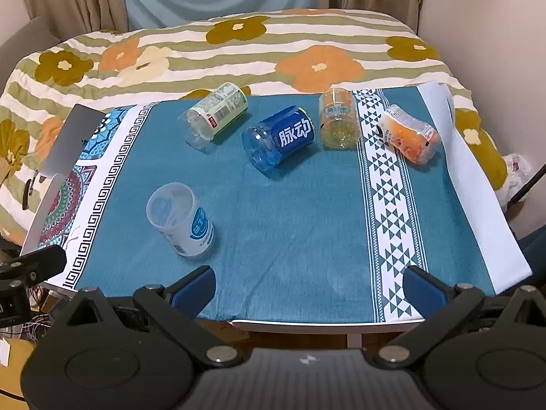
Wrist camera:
The translucent white cup at x=172, y=210 is at a depth of 0.32 m.
In reality, the blue bottle at x=271, y=141 is 0.06 m wide.
The maximum extent of the blue bottle at x=271, y=141 is roughly 0.10 m.
